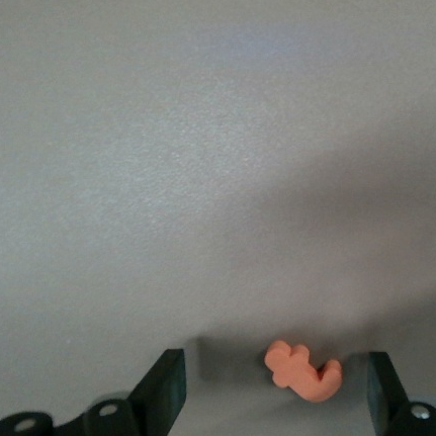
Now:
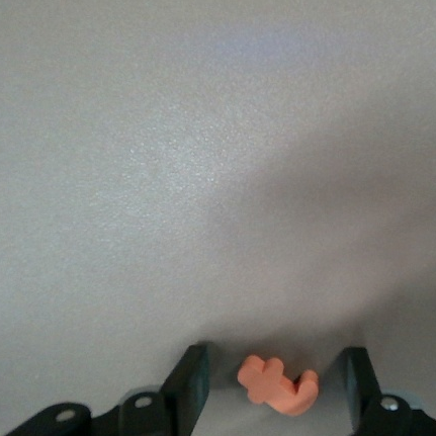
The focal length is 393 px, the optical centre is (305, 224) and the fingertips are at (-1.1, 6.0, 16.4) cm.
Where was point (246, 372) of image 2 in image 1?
[273, 356]
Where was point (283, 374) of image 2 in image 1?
[308, 362]
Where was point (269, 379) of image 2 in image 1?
[294, 364]
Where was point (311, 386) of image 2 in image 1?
[335, 375]
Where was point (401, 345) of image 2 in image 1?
[423, 344]
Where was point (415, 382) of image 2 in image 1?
out of view
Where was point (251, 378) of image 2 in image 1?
[277, 362]
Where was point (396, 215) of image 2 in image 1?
[415, 226]
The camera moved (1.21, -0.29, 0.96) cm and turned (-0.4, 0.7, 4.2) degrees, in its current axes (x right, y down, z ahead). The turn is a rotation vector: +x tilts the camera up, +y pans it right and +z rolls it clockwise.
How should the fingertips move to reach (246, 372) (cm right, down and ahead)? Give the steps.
Match in image 1: (273, 356)
Lens distortion: small
With the camera's turn undone = (273, 356) rotated by (0.4, -0.7, -4.2) degrees = (278, 355)
Parallax in x = 278 - 246 = 32 px
Pixels from centre = 278 - 305 = -27 px
Depth = (focal length * move right - pixels from centre * move ahead) / parallax = (393 * 1.21 - (-27) * 0.96) / 32 = (475.53 - (-25.92)) / 32 = 501.45 / 32 = 15.7 cm
Right of the camera = (x - centre x) * depth / focal length = (246 - 305) * 15.7 / 393 = -2.4 cm
Down from the camera = (y - centre y) * depth / focal length = (372 - 224) * 15.7 / 393 = 5.9 cm
From the fingertips = (right, down, depth) - fingertips = (-2.4, 5.9, 15.7) - (-1.1, 6.0, 16.4) = (-1.3, -0.1, -0.7) cm
Between the fingers? yes
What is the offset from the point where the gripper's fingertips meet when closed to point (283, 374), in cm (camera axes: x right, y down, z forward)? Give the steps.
Match in image 1: (308, 362)
Lens distortion: small
With the camera's turn undone = (308, 362) rotated by (0.4, -0.7, -4.2) degrees = (313, 358)
Parallax in x = 313 - 283 = 30 px
Pixels from centre = 313 - 305 = 8 px
Depth = (focal length * move right - pixels from centre * move ahead) / parallax = (393 * 1.21 - 8 * 0.96) / 30 = (475.53 - 7.68) / 30 = 467.85 / 30 = 15.6 cm
Right of the camera = (x - centre x) * depth / focal length = (283 - 305) * 15.6 / 393 = -0.9 cm
Down from the camera = (y - centre y) * depth / focal length = (374 - 224) * 15.6 / 393 = 6.0 cm
From the fingertips = (right, down, depth) - fingertips = (-0.9, 6.0, 15.6) - (-1.1, 6.0, 16.4) = (0.2, 0.0, -0.8) cm
Between the fingers? yes
